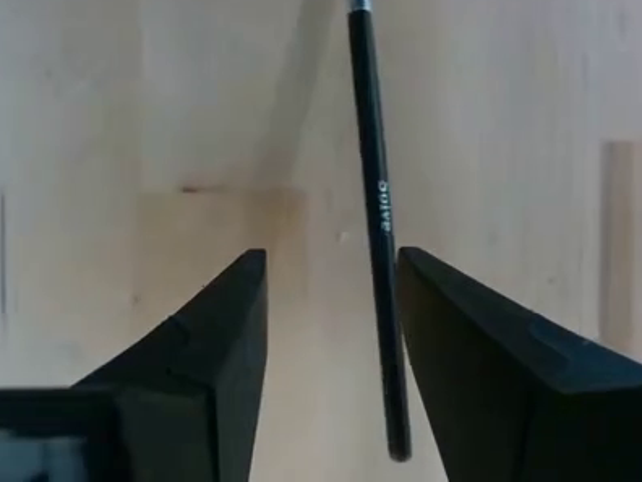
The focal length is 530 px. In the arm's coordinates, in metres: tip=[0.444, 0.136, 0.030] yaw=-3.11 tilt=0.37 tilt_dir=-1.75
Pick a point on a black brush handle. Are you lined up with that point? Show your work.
Black brush handle: at (362, 30)
Spot straight below the gripper: (321, 254)
Offset right in the picture ≈ 0.010 m
Offset up in the picture ≈ 0.061 m
Picture right, in the arm's axes = (cos(yaw), sin(yaw)) = (cos(-3.11), sin(-3.11)) = (-1.000, -0.032)
Picture up, in the arm's axes = (-sin(yaw), cos(yaw)) = (0.032, -1.000)
Move = offset right · picture right + offset up · picture up = 0.010 · (-1.000, -0.032) + 0.061 · (0.032, -1.000) = (-0.008, -0.061) m
New position = tip + move = (0.444, 0.136) + (-0.008, -0.061) = (0.436, 0.075) m
Distance to move = √((-0.008)² + (-0.061)²) = 0.062 m
Lined up (within 0.02 m)? 0.062 ≥ 0.02, so no
